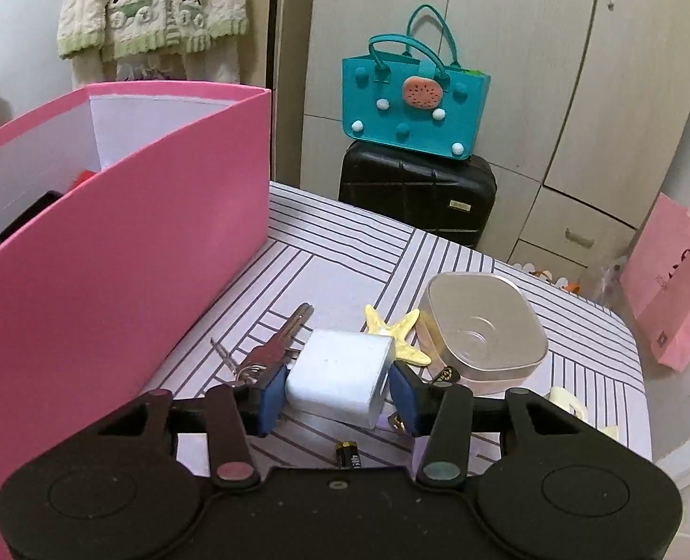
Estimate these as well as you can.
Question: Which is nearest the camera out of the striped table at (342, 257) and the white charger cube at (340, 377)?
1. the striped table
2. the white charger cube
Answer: 2

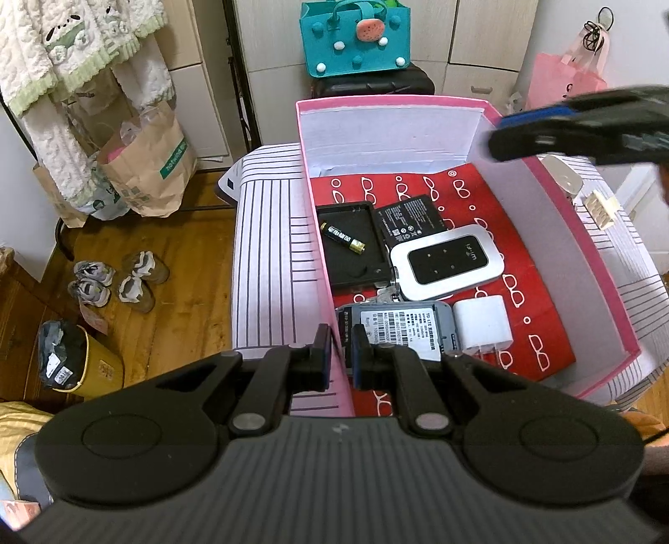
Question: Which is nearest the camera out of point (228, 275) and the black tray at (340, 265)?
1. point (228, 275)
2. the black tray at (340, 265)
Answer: 2

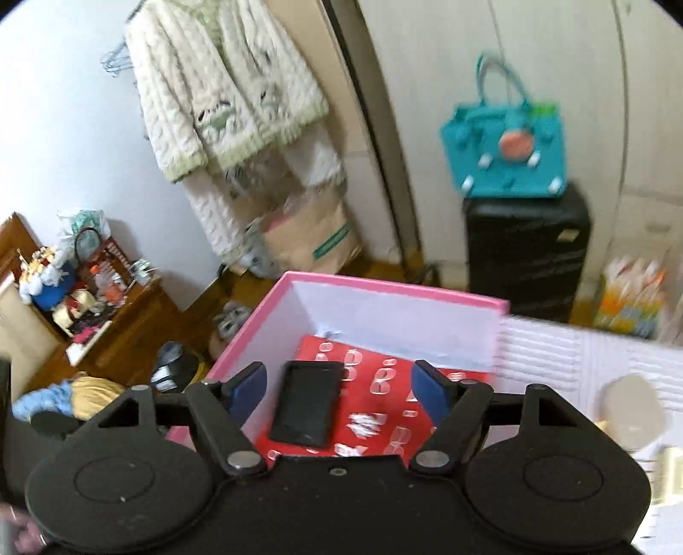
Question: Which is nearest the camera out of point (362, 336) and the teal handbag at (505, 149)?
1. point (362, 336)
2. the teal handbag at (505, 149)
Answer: 1

